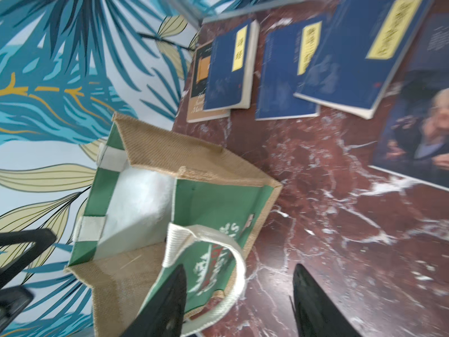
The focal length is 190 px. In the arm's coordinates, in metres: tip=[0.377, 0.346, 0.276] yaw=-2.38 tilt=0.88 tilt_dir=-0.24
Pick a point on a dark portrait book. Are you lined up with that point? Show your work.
Dark portrait book: at (446, 116)
Spot straight below the gripper: (327, 235)
Gap right in the picture ~ 0.158 m
Gap up in the picture ~ 0.145 m
Picture right, in the arm's axes = (cos(yaw), sin(yaw)) = (cos(-2.38), sin(-2.38)) = (-0.724, -0.690)
Picture up, in the arm's axes = (-sin(yaw), cos(yaw)) = (0.690, -0.724)
Move = gap right * picture right + gap up * picture up = 0.158 * (-0.724, -0.690) + 0.145 * (0.690, -0.724) = (-0.014, -0.214) m
Goal = tip + move = (0.377, 0.346) + (-0.014, -0.214) = (0.363, 0.132) m
Length of the move = sqrt((-0.014)**2 + (-0.214)**2) = 0.214 m
Lined up (within 0.02 m)? 0.214 >= 0.02, so no
